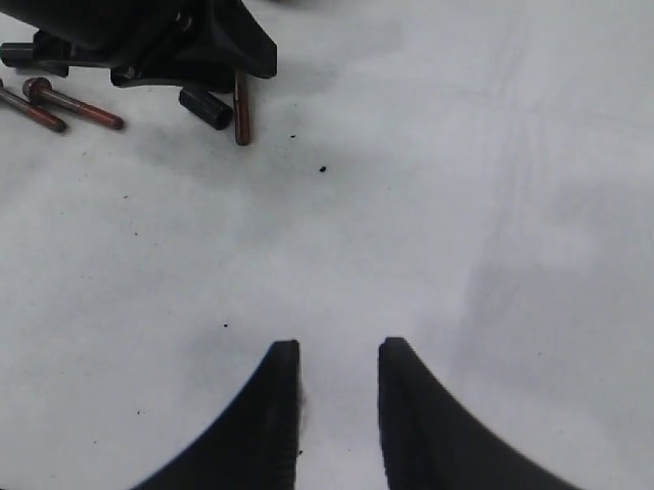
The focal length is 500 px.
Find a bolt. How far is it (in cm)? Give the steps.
Location: (37, 89)
Endpoints: (23, 85), (117, 116)
Span in pixels = √((117 - 23)² + (116 - 85)²) = 99 px
Actual span ≈ 7.0 cm
Distance = focal length · actual span / span in pixels = 500 · 7.0 / 99 = 35.4 cm
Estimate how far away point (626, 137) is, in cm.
31.8
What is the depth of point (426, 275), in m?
0.306
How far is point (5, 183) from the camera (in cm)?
35.2
